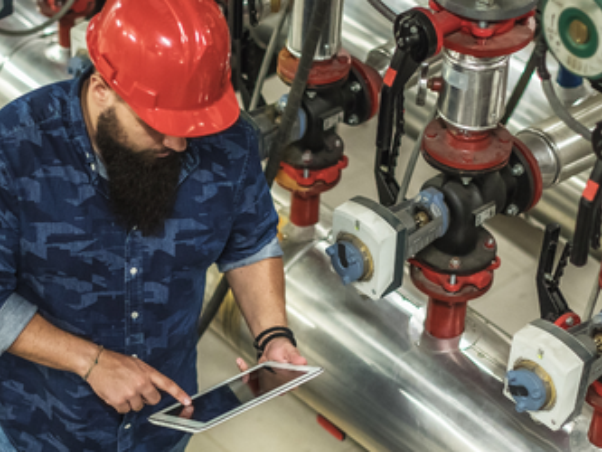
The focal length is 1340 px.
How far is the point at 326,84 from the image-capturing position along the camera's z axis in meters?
2.89

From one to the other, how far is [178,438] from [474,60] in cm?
87

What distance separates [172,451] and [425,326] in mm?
744

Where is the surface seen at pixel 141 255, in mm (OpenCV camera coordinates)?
(-234, 44, 1956)

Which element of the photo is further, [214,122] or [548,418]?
[548,418]

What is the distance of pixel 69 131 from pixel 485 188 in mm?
1033

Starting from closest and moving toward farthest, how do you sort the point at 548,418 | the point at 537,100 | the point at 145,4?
the point at 145,4
the point at 548,418
the point at 537,100

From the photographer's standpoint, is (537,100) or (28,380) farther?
(537,100)

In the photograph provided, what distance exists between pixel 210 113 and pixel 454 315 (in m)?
1.12

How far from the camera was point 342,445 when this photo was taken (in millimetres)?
3129

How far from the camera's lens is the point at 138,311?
202 centimetres

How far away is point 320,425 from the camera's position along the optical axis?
10.4 feet

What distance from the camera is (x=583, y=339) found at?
241cm

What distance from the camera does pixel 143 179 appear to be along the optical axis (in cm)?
186

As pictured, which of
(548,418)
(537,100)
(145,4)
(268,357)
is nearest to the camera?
(145,4)

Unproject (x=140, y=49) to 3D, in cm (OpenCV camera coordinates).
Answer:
(-21, -23, 175)

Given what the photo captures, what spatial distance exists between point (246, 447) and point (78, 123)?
4.69 feet

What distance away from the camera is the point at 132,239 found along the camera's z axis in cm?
193

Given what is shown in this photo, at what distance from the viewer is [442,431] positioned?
274 centimetres

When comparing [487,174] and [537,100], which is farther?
[537,100]

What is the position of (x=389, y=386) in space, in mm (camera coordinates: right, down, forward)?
(185, 336, 2823)

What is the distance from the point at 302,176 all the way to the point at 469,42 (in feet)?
2.06

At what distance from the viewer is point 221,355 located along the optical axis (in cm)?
334
